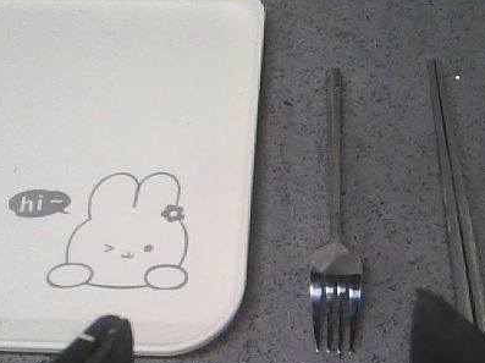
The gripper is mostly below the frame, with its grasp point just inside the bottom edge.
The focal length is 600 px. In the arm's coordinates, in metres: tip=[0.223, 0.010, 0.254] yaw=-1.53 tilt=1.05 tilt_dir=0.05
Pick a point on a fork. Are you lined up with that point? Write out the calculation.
Fork: pixel (337, 279)
Where the gripper would land if lowered straight down: below the picture
Error right in the picture ≈ 0.026 m
Error up in the picture ≈ 0.096 m
Picture right, in the arm's axes = (cos(yaw), sin(yaw)) = (cos(-1.53), sin(-1.53)) = (0.041, -0.999)
Picture up, in the arm's axes = (-sin(yaw), cos(yaw)) = (0.999, 0.041)
Move = error right × picture right + error up × picture up = 0.026 × (0.041, -0.999) + 0.096 × (0.999, 0.041) = (0.097, -0.022) m
New position = tip + move = (0.223, 0.010) + (0.097, -0.022) = (0.320, -0.012) m
Distance to move = √(0.097² + (-0.022)²) = 0.099 m
Lined up (within 0.02 m)? 0.099 ≥ 0.02, so no
